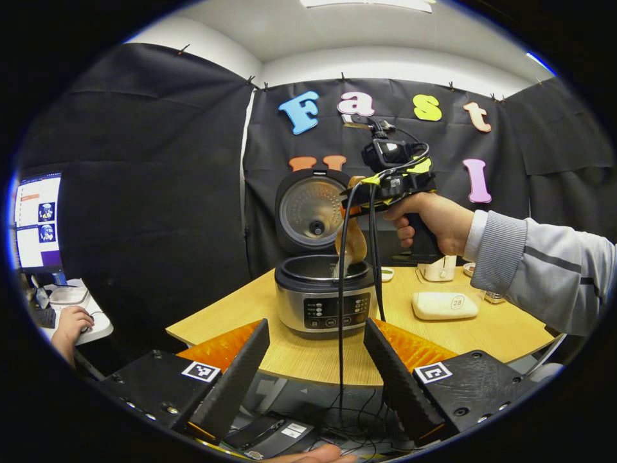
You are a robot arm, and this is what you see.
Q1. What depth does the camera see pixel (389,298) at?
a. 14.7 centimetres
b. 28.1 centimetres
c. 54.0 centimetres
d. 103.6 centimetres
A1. c

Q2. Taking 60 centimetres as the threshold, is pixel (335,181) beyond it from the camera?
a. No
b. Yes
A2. a

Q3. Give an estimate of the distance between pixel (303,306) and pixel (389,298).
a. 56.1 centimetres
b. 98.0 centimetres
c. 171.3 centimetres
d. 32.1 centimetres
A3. d

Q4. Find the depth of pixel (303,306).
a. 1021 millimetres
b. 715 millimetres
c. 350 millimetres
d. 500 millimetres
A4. c

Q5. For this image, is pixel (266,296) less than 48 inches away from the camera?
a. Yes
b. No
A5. a

